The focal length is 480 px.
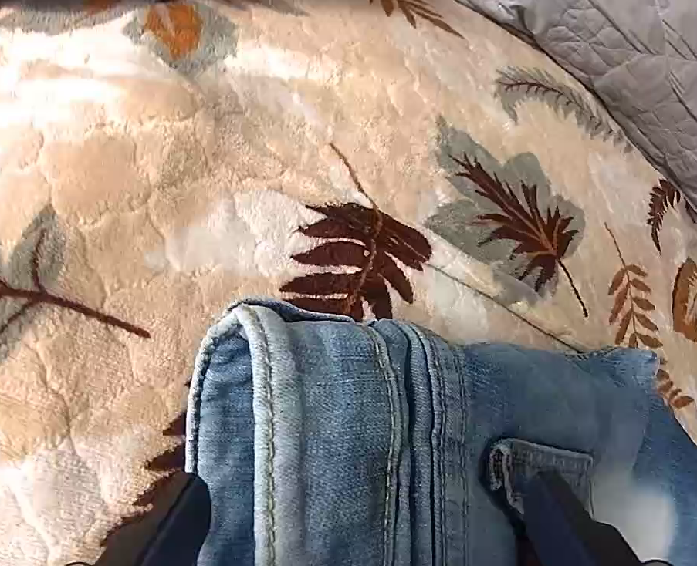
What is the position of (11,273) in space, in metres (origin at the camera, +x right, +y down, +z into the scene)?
(-0.108, -0.007, 0.126)

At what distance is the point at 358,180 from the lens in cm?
22.0

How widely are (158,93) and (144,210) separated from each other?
0.05 metres

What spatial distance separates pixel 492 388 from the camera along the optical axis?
5.91 inches

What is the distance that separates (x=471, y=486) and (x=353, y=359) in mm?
54

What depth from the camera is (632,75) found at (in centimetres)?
36.9

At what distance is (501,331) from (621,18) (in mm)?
331

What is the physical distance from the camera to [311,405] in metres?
0.11

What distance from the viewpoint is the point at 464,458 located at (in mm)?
131

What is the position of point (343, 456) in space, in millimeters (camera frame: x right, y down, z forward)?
(-2, 43, 112)

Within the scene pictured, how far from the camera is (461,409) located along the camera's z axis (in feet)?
0.45

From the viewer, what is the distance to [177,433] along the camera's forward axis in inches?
5.56

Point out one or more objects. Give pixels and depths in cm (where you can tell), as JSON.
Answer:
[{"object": "jeans", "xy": [694, 507]}, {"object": "grey quilted pillow", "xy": [614, 22], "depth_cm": 33.5}, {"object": "leaf-patterned blanket", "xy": [82, 152], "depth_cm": 14.7}]

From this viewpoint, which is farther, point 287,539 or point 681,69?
point 681,69

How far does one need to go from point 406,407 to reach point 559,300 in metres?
0.20

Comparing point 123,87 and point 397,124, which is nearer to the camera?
point 123,87

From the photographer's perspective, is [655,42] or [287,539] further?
[655,42]

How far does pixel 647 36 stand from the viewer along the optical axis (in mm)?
337
